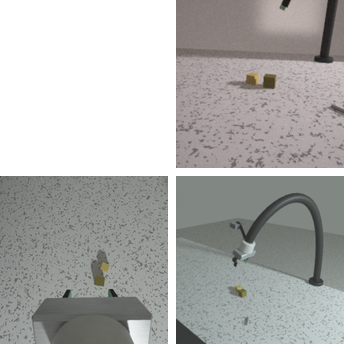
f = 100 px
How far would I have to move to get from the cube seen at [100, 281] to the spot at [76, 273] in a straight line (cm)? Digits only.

10

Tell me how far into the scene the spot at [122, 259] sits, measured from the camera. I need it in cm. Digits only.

38

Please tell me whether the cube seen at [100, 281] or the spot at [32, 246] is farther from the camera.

spot at [32, 246]

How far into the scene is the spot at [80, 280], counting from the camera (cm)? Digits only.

38

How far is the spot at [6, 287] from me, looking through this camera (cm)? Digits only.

40

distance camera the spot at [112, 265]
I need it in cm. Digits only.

38

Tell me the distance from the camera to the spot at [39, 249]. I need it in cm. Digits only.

43

